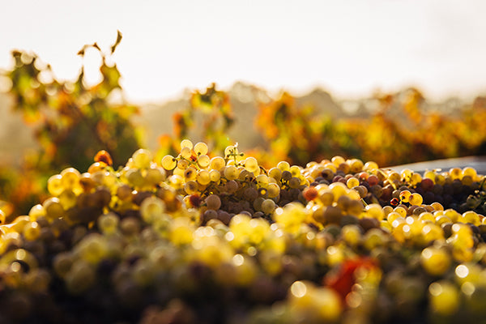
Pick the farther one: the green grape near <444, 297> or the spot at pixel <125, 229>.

spot at pixel <125, 229>

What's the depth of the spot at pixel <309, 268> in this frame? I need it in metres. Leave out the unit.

0.259

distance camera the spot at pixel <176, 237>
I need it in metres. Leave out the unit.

0.266

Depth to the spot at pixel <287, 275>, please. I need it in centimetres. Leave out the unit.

25.2

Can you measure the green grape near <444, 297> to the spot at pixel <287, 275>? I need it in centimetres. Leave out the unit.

6.7

